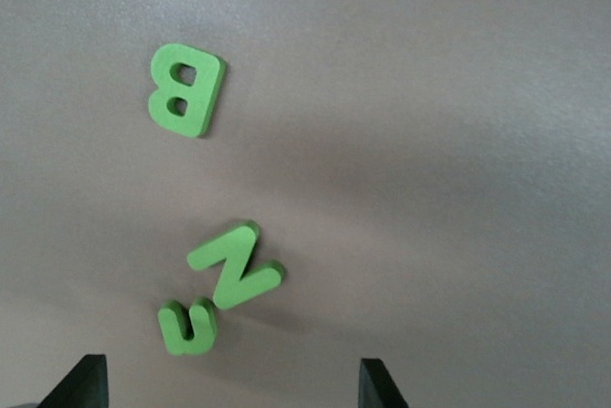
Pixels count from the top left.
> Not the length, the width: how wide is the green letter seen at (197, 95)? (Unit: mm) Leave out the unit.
23
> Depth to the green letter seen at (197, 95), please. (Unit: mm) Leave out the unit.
157
